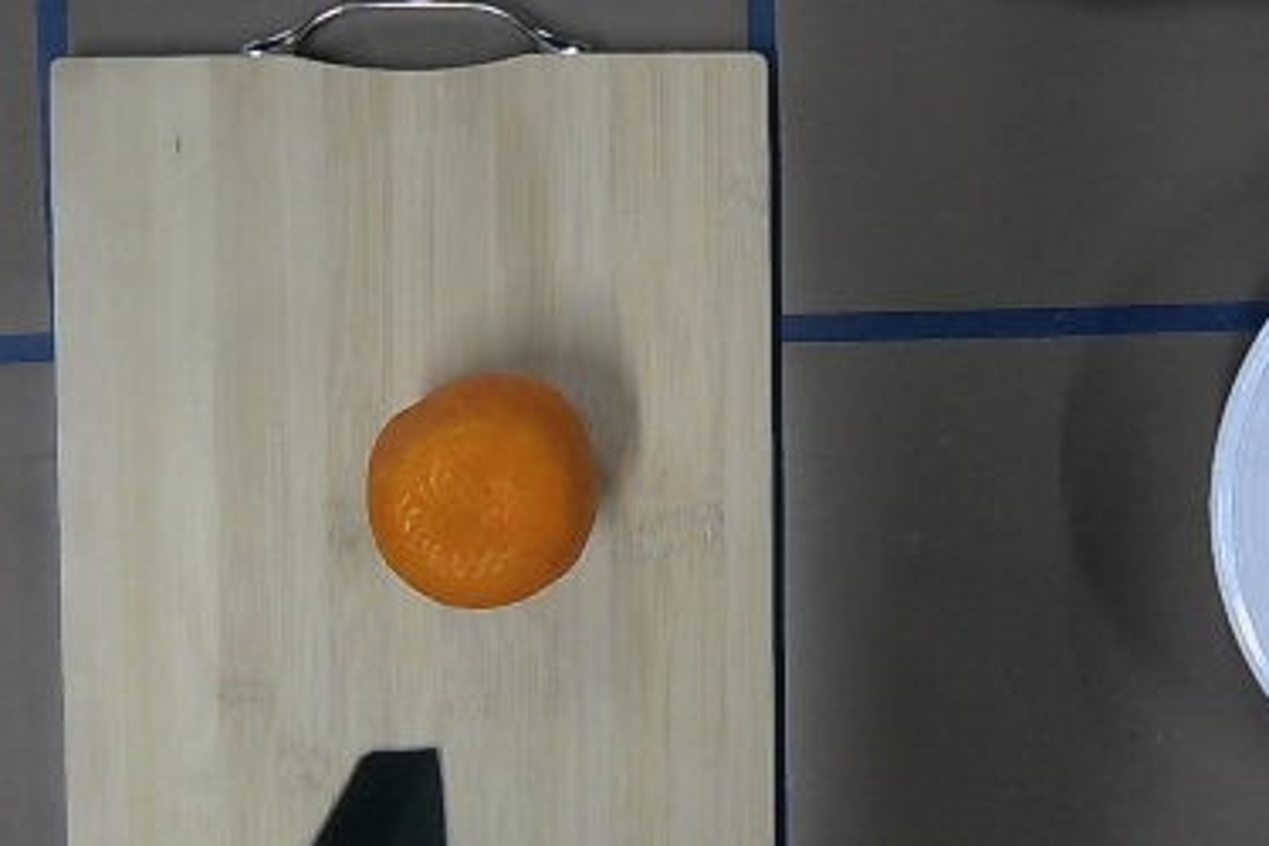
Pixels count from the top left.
Would a ruler show the orange seen at (485,478) as wider than 10cm?
a) No b) Yes
Answer:
a
